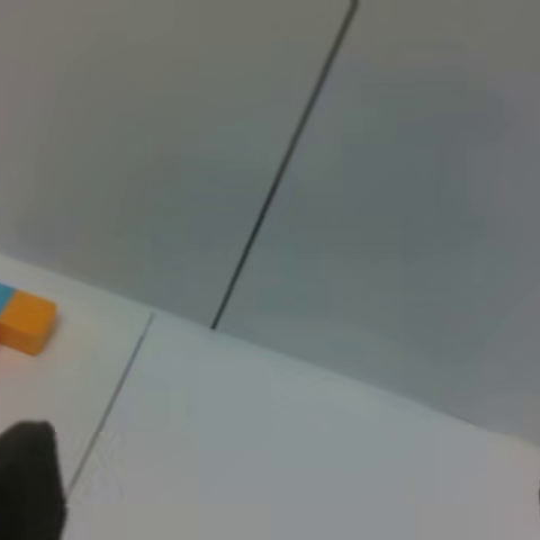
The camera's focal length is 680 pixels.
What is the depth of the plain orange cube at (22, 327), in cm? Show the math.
Actual size ≈ 5.0 cm
Edges: (15, 348), (35, 296)
Size in pixels = √((35 - 15)² + (348 - 296)²) = 56 px
Distance from the camera = focal length × actual size / size in pixels = 680 × 5.0 / 56 = 60.7 cm
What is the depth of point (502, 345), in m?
0.651
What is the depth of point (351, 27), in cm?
45.7
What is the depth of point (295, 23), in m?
0.461
